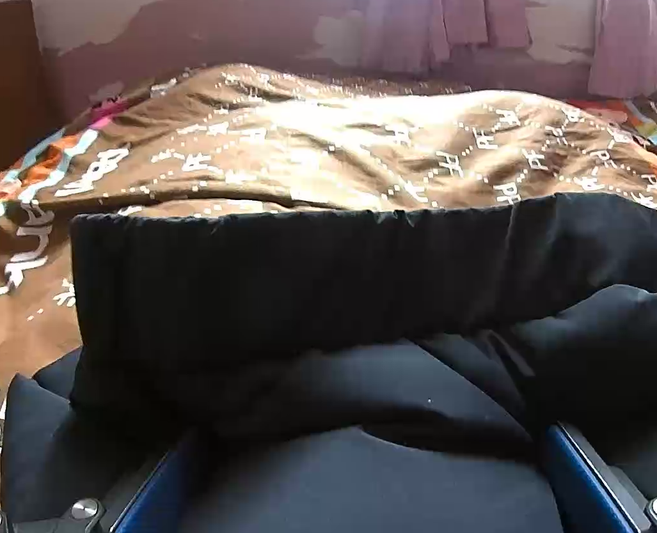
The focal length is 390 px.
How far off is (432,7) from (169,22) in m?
0.748

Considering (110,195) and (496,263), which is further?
(110,195)

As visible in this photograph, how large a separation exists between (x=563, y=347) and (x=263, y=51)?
3.880ft

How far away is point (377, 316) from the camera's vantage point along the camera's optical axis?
0.346 feet

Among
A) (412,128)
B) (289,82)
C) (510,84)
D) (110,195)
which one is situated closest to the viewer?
(110,195)

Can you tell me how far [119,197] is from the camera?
1.041ft

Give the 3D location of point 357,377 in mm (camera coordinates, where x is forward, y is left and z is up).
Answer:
(96, -7, -28)

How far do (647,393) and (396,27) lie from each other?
1.099 m

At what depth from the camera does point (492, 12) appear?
0.896m

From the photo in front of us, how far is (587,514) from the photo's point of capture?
6.1cm

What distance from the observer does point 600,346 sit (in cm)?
8.8

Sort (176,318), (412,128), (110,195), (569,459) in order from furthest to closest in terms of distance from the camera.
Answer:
(412,128), (110,195), (176,318), (569,459)

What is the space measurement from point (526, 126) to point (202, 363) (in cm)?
49.1

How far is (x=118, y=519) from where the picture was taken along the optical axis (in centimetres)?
5.8

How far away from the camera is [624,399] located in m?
0.087

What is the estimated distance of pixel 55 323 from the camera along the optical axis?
0.181 metres

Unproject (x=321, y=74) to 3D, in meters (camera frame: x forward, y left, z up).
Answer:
(1.073, 0.033, 0.568)

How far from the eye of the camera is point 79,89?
1.024 meters

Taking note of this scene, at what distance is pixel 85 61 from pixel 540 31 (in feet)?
4.679

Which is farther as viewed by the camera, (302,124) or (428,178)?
(302,124)

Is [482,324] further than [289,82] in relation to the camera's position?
No

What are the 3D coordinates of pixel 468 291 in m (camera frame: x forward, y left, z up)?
(0.105, -0.039, -0.006)

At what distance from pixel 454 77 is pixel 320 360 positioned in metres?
1.121
